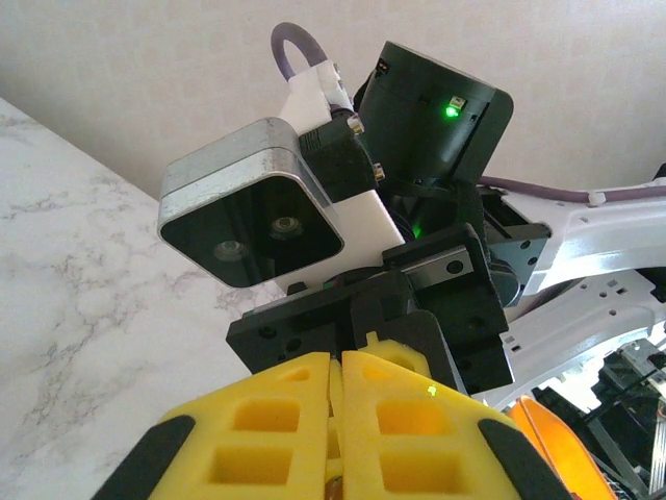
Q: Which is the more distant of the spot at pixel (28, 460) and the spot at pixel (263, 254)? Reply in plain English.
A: The spot at pixel (28, 460) sits farther back.
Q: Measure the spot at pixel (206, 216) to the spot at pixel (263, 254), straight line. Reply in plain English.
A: Roughly 2.3 centimeters.
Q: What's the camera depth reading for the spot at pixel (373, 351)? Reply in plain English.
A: Maybe 12.2 centimeters.
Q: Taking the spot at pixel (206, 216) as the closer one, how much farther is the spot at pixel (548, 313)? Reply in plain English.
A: About 26.8 centimeters further away.
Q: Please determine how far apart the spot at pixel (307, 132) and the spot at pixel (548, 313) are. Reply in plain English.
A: That's roughly 34.2 centimeters.
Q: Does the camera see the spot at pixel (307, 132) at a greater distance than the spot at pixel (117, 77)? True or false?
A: False.
